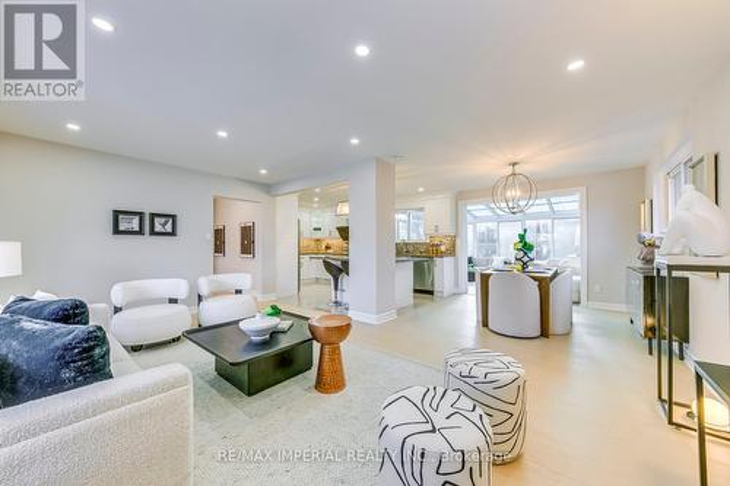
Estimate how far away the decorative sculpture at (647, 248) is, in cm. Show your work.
Edge pixels: (649, 233), (649, 265)
Real span ≈ 37.8 cm
Span in the image = 265 − 233 = 32 px
Focal length ≈ 280 px
Distance = focal length × real span / span in the image = 280 × 37.8 / 32 = 330.8 cm
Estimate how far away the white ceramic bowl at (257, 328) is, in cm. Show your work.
Edge pixels: (238, 324), (279, 324)
Real span ≈ 33.6 cm
Span in the image = 279 − 238 = 41 px
Distance = focal length × real span / span in the image = 280 × 33.6 / 41 = 229.5 cm
